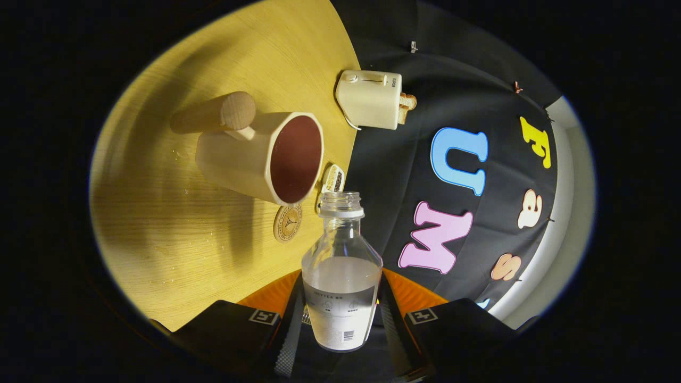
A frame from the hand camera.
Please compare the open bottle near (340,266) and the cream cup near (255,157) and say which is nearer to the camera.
The cream cup, it seems.
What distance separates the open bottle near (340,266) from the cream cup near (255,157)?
Around 3.6 inches, point to point.
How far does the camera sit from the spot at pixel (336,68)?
It's about 13.9 inches away.
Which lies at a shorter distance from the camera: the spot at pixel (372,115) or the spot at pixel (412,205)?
The nearer one is the spot at pixel (372,115).
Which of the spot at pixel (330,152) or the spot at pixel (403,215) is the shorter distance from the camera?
The closer one is the spot at pixel (330,152).
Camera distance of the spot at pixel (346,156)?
23.7 inches.
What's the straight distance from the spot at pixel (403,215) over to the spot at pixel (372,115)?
Roughly 19.3 inches.
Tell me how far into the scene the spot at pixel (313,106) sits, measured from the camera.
11.9 inches or so.
